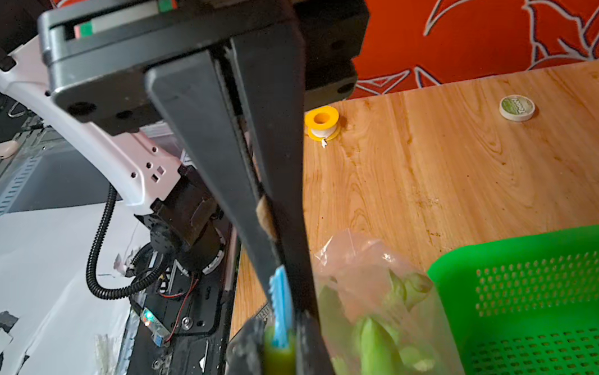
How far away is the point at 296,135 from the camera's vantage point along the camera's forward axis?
0.12 m

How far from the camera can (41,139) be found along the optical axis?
0.81 m

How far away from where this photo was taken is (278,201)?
0.12 m

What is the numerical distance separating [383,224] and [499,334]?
0.17 metres

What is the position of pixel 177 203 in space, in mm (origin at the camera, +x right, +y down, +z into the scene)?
(-139, 14, 430)

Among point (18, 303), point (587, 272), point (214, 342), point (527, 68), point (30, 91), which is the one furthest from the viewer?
point (527, 68)

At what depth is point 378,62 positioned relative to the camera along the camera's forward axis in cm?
68.4

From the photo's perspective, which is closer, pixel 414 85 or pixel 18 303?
pixel 18 303

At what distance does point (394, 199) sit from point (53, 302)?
19.88 inches

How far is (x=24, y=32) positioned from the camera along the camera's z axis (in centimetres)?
31.0

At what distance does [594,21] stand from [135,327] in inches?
32.77

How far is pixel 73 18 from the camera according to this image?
4.30 inches

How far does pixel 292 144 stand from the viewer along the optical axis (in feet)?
0.38

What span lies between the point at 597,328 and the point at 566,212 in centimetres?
12.6

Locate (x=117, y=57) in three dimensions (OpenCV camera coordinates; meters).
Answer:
(-0.055, -0.037, 0.107)

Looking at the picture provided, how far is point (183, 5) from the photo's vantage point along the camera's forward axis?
11.0cm

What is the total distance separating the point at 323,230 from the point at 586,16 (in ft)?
1.81

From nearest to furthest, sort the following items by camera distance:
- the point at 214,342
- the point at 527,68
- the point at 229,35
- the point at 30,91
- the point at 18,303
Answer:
the point at 229,35, the point at 30,91, the point at 214,342, the point at 18,303, the point at 527,68

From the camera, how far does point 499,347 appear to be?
1.384ft

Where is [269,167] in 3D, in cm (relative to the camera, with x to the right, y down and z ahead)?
(-0.9, -0.6, 11.4)

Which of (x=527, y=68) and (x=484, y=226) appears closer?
(x=484, y=226)

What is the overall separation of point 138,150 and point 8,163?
1.931ft

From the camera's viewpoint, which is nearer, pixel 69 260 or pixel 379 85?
pixel 69 260
